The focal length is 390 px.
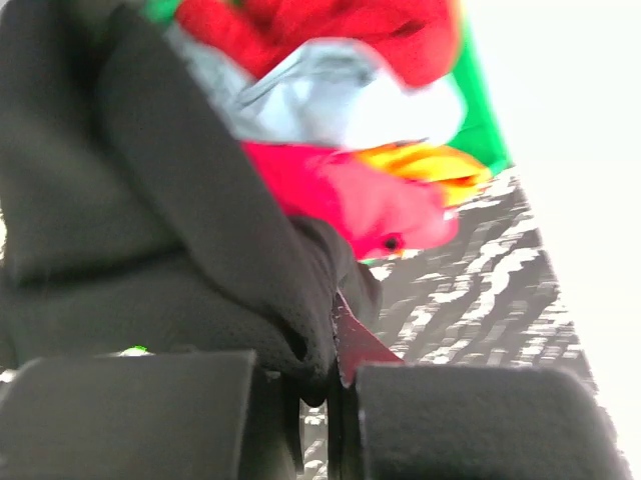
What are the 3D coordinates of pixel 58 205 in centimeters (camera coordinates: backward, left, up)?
(-13.4, 9.1, 1.3)

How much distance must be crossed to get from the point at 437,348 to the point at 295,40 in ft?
1.245

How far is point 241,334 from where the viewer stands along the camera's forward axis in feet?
0.334

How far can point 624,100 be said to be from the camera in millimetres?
380

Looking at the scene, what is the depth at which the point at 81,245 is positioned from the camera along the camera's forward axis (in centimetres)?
13.1

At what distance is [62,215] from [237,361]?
129mm

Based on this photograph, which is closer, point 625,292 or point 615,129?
point 615,129

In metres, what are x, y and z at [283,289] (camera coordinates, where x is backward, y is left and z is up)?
(-0.108, 0.011, -0.013)

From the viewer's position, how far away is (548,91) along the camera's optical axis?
433 millimetres

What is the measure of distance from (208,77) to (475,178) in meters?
0.217

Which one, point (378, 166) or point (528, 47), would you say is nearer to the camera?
point (378, 166)

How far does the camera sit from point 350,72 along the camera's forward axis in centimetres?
23.2

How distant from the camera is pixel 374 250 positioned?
0.271 metres

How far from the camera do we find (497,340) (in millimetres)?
525

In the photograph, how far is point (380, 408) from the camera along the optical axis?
32 millimetres

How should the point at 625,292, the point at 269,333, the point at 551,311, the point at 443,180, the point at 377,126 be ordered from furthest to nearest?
the point at 551,311
the point at 625,292
the point at 443,180
the point at 377,126
the point at 269,333

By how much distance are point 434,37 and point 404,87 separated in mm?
60
